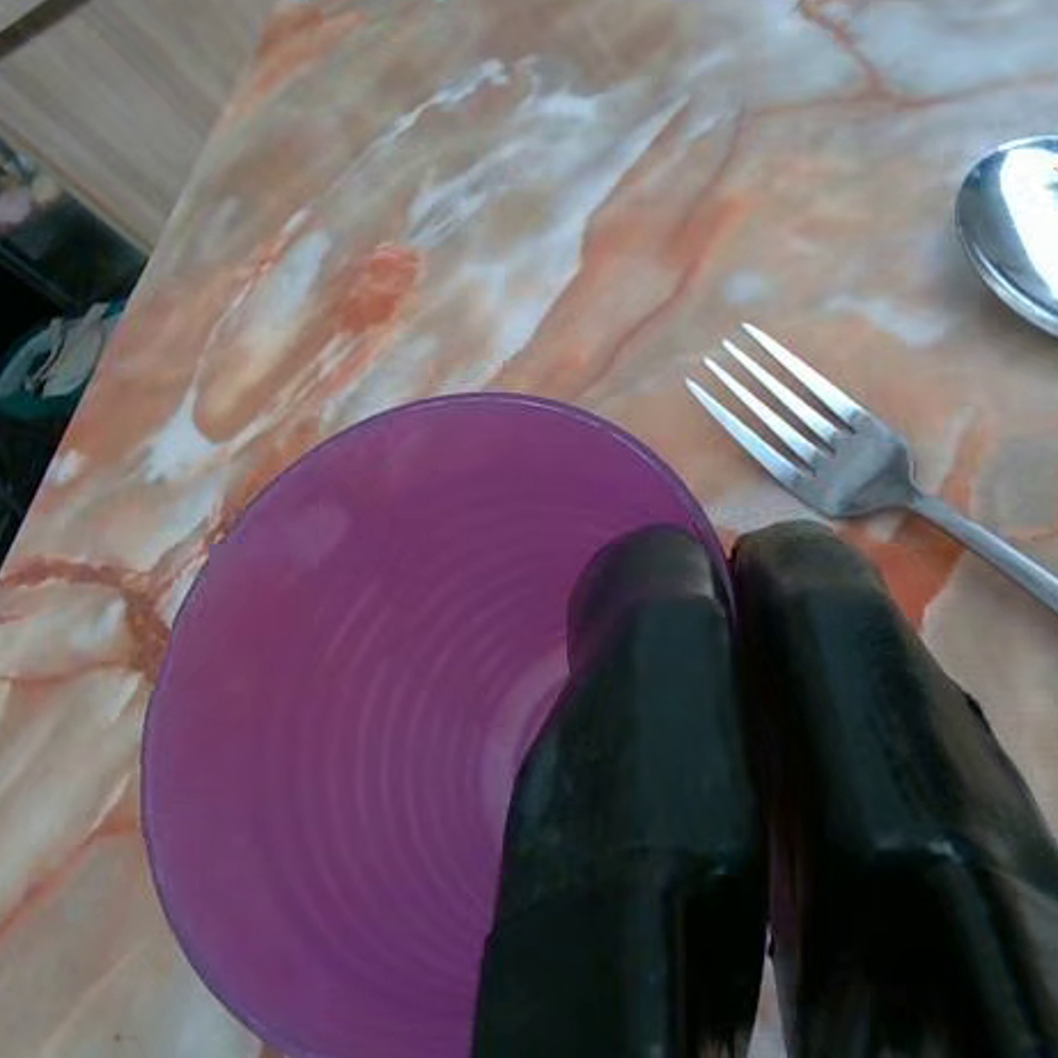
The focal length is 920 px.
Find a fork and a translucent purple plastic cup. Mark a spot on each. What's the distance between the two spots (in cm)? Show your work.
Fork: pixel (845, 462), depth ≈ 19.7 cm
Translucent purple plastic cup: pixel (366, 668), depth ≈ 13.8 cm
Difference in the image plane ≈ 9.3 cm
Depth difference = 19.7 - 13.8 = 5.9 cm
Straight-line distance = √(difference in the image plane² + depth difference²) = √(9.3² + 5.9²) = 11.0 cm
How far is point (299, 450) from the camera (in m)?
0.30
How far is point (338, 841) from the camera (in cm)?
12.7
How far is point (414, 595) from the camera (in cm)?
13.9
